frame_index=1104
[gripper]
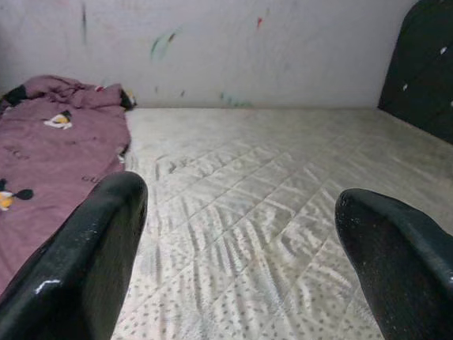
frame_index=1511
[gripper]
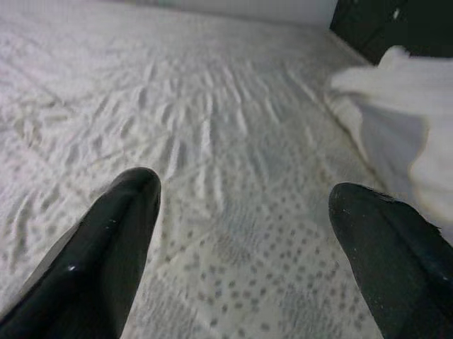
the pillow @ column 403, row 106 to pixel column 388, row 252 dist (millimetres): 464
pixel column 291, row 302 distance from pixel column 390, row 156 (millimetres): 283
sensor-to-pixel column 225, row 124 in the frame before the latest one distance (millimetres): 1323
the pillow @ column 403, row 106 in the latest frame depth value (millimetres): 450
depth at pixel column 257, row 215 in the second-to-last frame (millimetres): 779
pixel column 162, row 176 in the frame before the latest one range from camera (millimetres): 911
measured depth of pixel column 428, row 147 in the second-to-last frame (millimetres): 1267
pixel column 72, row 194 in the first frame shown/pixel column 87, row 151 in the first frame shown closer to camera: pixel column 72, row 194 in the first frame shown
